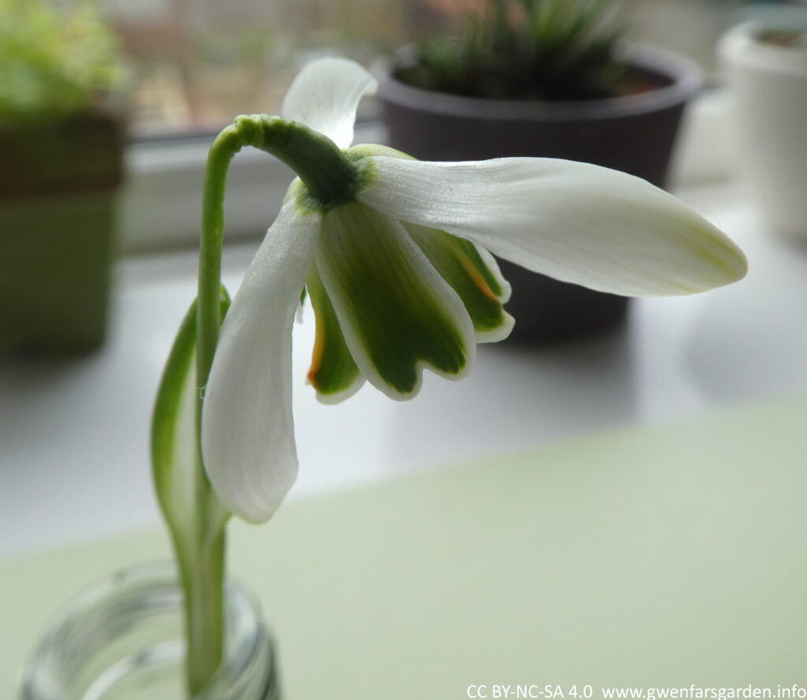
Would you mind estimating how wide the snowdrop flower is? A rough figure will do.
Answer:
Roughly 0.03 m
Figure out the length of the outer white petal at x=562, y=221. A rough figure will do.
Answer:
Roughly 0.03 m
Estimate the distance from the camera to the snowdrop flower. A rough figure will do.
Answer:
Roughly 0.10 m
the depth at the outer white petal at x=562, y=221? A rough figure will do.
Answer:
Roughly 0.10 m
